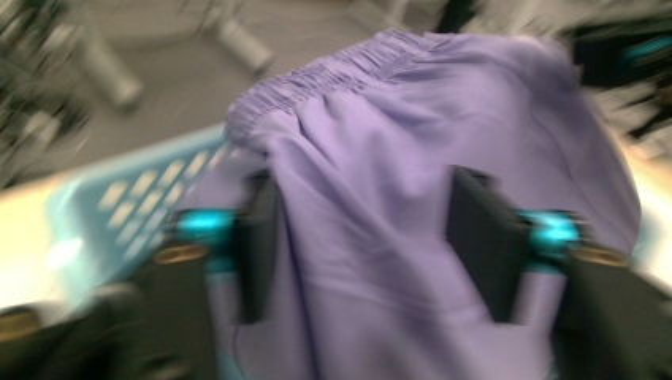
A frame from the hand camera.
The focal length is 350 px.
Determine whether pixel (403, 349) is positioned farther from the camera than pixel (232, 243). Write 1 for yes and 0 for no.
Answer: 1
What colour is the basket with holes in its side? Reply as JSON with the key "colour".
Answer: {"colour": "light blue"}
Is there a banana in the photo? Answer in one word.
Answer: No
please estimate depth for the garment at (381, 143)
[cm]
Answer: The camera's distance to the garment at (381, 143) comes out to 19.9 centimetres.
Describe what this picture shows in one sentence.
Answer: A gripper's two dark fingers are over a purple piece of clothing with a gathered waistband, which is draped over a light blue basket with holes in its side.
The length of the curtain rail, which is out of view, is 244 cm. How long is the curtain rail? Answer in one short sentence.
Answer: The curtain rail is 244 cm long.
